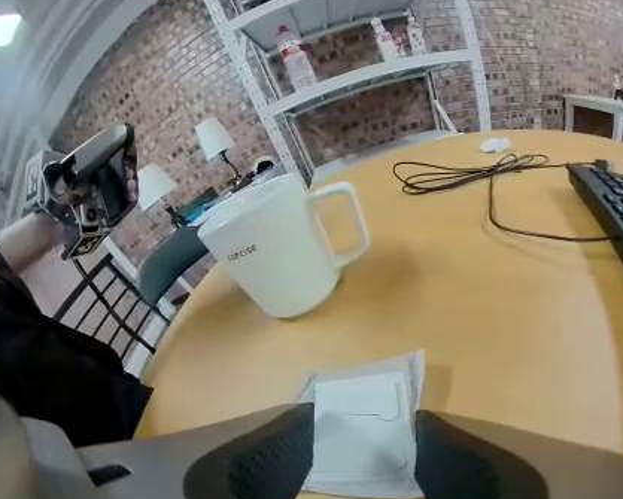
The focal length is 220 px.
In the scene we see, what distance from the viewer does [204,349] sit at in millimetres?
230

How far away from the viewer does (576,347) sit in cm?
5.9

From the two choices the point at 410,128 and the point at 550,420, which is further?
the point at 410,128

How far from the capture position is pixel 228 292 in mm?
309

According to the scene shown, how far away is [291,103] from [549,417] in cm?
111.0

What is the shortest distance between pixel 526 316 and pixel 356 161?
128.3cm

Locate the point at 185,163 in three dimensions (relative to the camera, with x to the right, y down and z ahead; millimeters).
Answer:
(-989, -689, 1748)

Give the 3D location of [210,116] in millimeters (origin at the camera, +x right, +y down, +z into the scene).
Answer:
(-731, -939, 1553)

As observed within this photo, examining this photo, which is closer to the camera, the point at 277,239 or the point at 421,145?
the point at 277,239

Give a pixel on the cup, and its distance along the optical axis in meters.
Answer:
(272, 262), 0.164 meters

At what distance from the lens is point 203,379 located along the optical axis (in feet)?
0.627

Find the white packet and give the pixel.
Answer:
[365,420]

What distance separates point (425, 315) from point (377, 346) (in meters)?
0.039

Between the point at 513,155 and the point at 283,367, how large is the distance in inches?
16.03

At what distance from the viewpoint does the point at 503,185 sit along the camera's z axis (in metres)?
0.221

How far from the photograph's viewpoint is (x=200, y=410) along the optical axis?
0.526ft

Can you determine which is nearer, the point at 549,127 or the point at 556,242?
the point at 556,242

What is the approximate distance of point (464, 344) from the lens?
0.100 metres

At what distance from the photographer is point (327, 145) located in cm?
155.6
